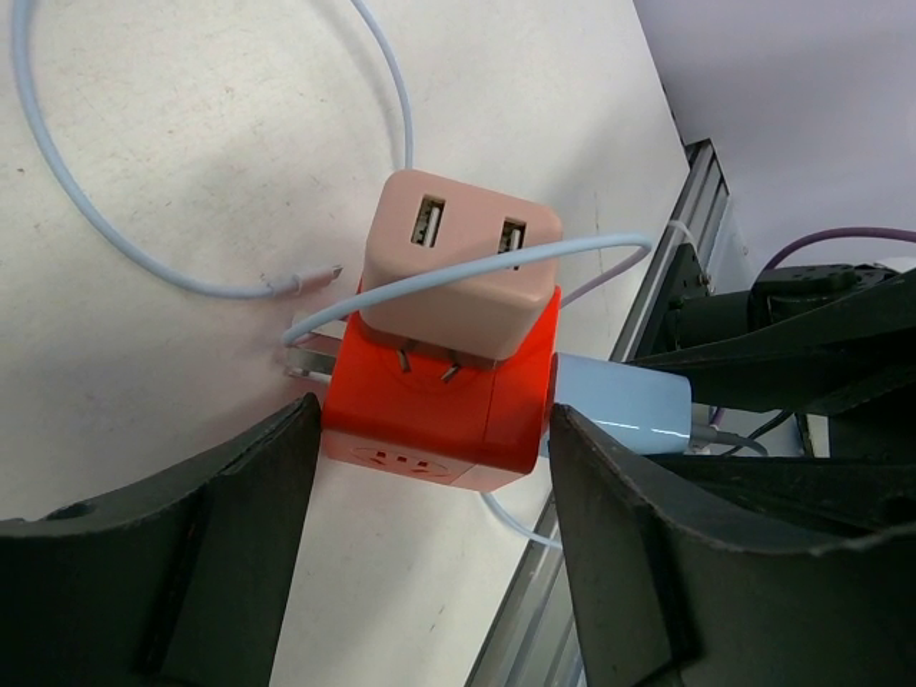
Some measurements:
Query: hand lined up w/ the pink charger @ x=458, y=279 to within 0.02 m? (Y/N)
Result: N
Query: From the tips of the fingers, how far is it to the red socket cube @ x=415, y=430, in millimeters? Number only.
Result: 7
